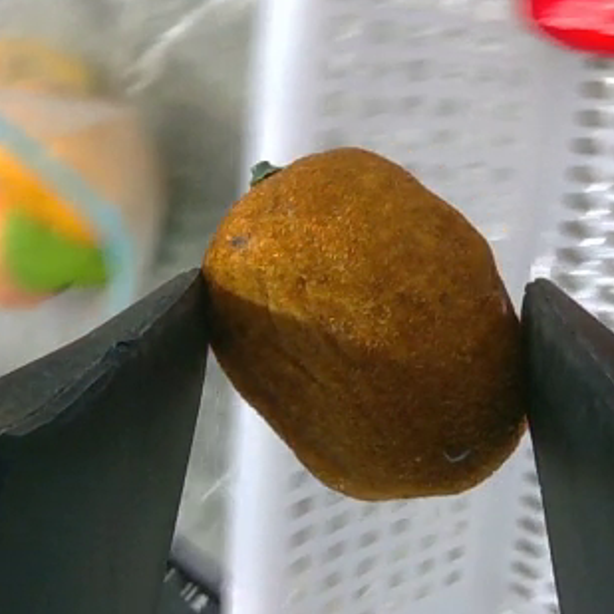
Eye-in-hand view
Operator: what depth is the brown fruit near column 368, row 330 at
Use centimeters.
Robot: 12.3 cm
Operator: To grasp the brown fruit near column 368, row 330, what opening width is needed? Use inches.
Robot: 2.5 in
